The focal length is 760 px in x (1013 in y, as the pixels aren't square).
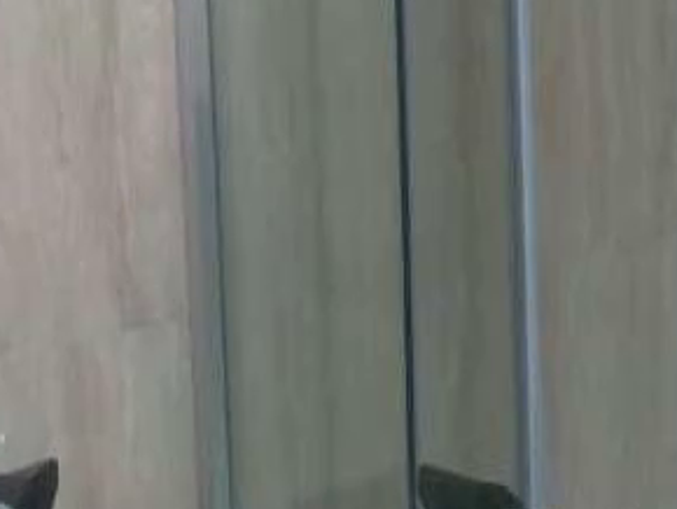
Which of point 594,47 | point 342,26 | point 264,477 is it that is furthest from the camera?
point 594,47

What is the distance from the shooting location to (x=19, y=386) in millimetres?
814

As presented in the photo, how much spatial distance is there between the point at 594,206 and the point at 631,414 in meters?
0.266

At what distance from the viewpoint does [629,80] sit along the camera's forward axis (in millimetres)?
1273

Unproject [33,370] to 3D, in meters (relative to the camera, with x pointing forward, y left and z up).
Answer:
(0.821, 0.347, -0.099)

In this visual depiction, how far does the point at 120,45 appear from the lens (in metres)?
0.847

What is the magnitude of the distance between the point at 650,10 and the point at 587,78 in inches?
5.91

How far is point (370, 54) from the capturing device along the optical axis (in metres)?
0.609

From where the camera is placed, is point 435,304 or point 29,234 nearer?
point 435,304

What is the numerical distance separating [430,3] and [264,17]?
0.379m

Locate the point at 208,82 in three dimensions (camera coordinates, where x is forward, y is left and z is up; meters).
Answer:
(0.872, 0.153, 0.151)

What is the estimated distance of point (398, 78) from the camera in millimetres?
576

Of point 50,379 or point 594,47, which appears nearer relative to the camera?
point 50,379

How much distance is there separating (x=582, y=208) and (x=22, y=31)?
0.856 m

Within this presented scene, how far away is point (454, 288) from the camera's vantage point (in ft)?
1.863

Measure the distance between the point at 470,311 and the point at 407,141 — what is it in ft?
0.340

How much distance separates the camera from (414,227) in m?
0.583

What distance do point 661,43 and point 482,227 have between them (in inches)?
34.92

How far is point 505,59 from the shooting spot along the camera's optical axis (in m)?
0.530

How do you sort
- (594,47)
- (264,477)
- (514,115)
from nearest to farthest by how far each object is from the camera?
(514,115)
(264,477)
(594,47)

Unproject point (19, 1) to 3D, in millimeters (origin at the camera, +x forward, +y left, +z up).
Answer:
(784, 350, 210)

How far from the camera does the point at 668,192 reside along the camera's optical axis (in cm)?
132.6

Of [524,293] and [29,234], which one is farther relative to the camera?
[29,234]
